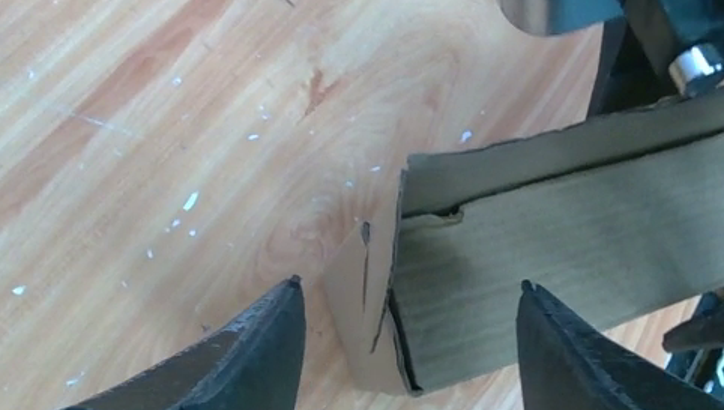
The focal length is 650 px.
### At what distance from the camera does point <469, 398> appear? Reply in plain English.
The distance between the lens and point <469, 398> is 26.7 centimeters.

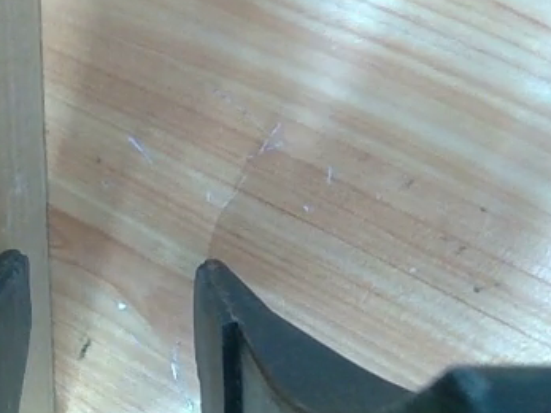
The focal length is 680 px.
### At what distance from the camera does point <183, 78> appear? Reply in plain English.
The distance between the lens and point <183, 78> is 14.0 centimeters.

